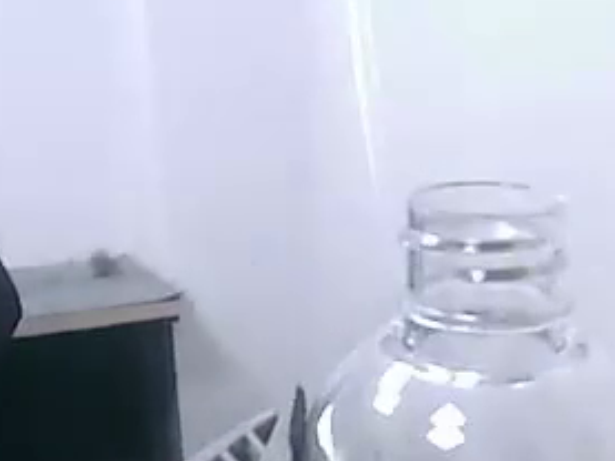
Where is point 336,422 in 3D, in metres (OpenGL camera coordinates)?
(0.003, -0.023, -0.121)

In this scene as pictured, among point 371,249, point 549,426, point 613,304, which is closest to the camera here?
point 549,426

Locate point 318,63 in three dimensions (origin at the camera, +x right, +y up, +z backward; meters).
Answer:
(0.018, 0.266, -1.615)

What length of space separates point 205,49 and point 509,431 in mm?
1665

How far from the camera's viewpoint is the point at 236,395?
179.7 cm

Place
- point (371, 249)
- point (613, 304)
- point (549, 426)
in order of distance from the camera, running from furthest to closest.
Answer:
point (371, 249) → point (613, 304) → point (549, 426)

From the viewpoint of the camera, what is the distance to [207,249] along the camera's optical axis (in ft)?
5.792

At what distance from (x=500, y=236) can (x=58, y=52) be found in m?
1.766

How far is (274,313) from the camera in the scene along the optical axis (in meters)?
1.770

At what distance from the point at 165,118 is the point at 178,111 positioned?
2.5 cm

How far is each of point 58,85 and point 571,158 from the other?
1049mm

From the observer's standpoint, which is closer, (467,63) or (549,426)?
(549,426)

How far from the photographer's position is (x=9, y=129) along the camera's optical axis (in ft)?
5.902

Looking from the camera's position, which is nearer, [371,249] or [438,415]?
[438,415]

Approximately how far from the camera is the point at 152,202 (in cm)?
178.3

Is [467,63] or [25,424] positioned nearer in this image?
[467,63]

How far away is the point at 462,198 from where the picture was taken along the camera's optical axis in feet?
0.380

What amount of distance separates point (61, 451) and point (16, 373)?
152 millimetres

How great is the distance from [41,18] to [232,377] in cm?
69.2

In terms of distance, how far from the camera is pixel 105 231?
5.978 feet

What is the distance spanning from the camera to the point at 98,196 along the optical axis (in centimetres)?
181.6

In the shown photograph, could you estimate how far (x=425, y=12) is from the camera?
1.285 m

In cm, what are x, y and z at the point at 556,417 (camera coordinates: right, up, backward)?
(2.8, -2.1, -11.1)
